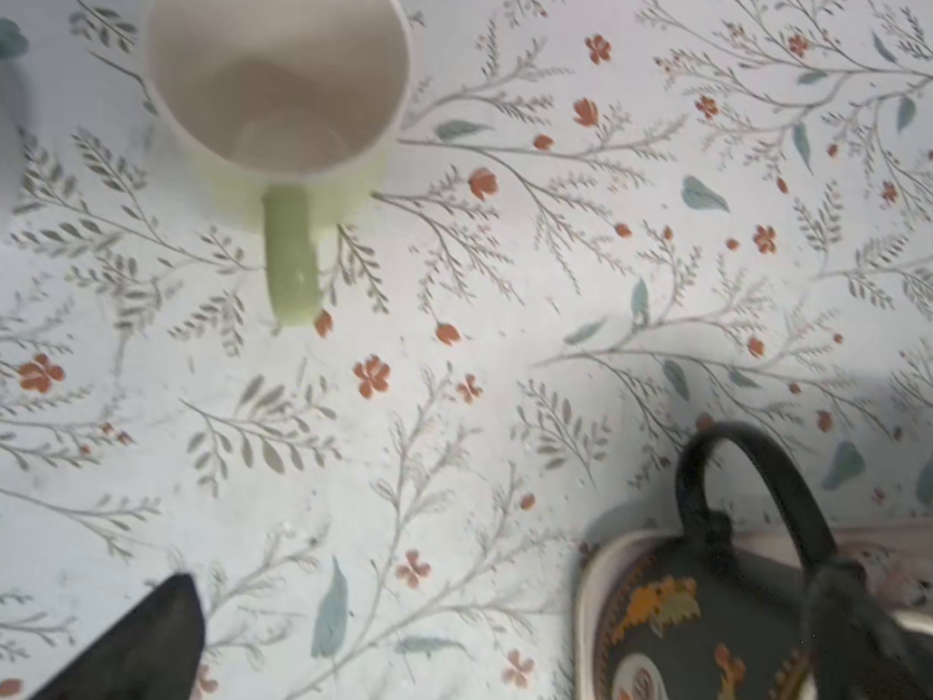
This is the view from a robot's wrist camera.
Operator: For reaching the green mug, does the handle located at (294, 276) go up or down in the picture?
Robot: up
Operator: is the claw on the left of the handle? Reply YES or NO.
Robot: NO
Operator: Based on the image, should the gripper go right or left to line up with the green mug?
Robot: left
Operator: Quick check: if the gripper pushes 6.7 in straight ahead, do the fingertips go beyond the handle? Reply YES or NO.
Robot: YES
